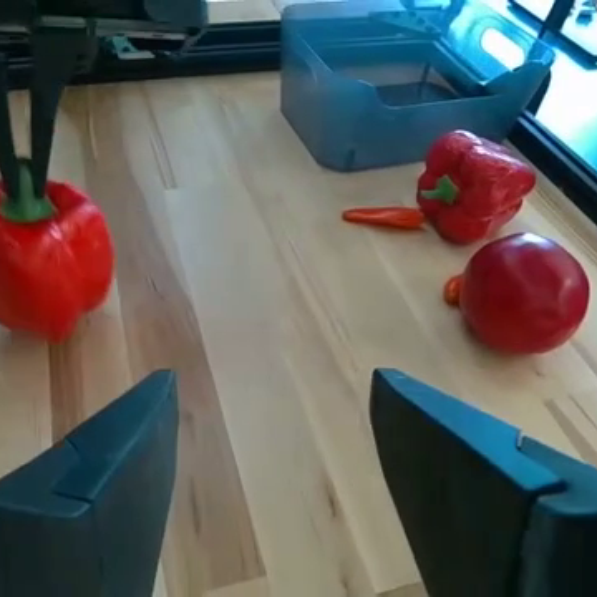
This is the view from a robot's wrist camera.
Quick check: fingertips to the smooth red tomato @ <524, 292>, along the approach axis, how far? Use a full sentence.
In the gripper's forward direction, the gap from the tips to the smooth red tomato @ <524, 292> measures 7.0 inches.

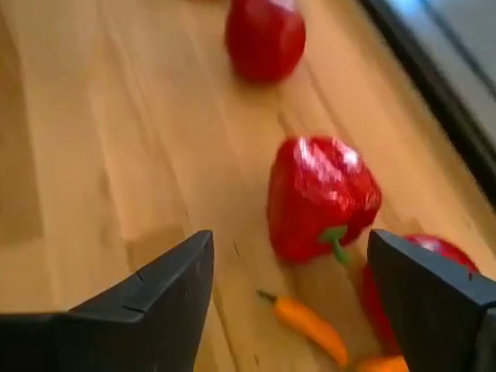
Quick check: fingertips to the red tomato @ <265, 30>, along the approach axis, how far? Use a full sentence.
In the gripper's forward direction, the gap from the tips to the red tomato @ <265, 30> measures 6.9 inches.

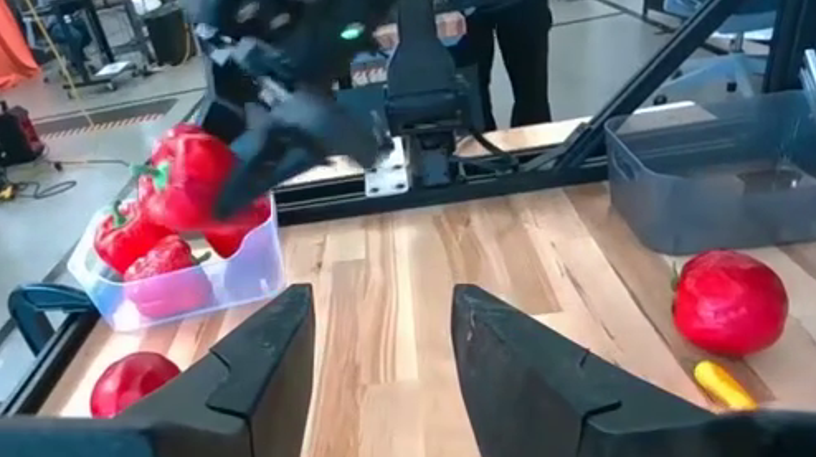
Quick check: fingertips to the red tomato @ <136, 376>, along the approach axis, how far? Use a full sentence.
In the gripper's forward direction, the gap from the tips to the red tomato @ <136, 376> measures 8.7 inches.

